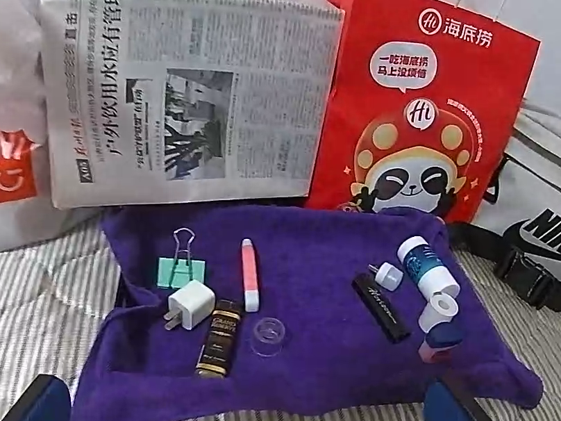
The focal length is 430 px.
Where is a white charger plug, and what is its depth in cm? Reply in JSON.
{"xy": [189, 306], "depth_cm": 33.2}
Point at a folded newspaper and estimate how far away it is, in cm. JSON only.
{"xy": [185, 95], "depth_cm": 36.3}
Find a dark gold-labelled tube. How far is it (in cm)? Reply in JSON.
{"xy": [216, 347], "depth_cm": 32.4}
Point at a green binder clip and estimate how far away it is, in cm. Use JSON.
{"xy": [181, 265], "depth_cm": 37.7}
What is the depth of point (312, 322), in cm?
36.8
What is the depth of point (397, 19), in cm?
33.0
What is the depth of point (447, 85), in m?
0.378
